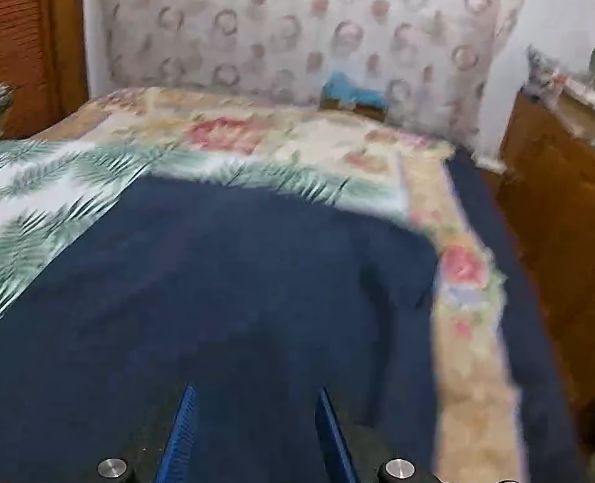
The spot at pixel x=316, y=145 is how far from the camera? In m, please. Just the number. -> 1.14
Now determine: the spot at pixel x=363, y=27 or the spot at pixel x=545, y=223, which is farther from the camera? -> spot at pixel x=363, y=27
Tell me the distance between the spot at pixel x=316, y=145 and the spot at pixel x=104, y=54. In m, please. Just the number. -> 1.63
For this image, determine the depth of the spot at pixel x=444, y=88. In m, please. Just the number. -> 1.79
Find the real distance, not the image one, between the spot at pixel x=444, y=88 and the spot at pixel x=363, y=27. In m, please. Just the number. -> 0.50
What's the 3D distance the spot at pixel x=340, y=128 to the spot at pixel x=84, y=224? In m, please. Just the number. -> 1.11
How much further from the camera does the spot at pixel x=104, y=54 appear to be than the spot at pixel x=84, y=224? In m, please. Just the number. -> 1.63
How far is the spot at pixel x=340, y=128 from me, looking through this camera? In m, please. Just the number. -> 1.27
